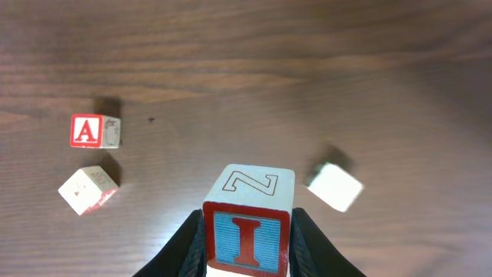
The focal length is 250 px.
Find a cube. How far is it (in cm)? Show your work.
Position in the image: (94, 134)
Edges: (94, 147), (96, 115)
Size in the image = sqrt((96 - 94)^2 + (147 - 115)^2) = 32 px
Real size ≈ 2.9 cm
Depth = focal length * real size / size in the image = 250 * 2.9 / 32 = 22.7 cm
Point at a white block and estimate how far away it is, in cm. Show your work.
Position in the image: (335, 187)
Edges: (318, 174), (354, 200)
Size in the image = sqrt((354 - 318)^2 + (200 - 174)^2) = 44 px
Real size ≈ 3.7 cm
Depth = focal length * real size / size in the image = 250 * 3.7 / 44 = 21.0 cm
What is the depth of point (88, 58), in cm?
25.9
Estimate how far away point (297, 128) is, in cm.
24.5
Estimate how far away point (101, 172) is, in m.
0.243
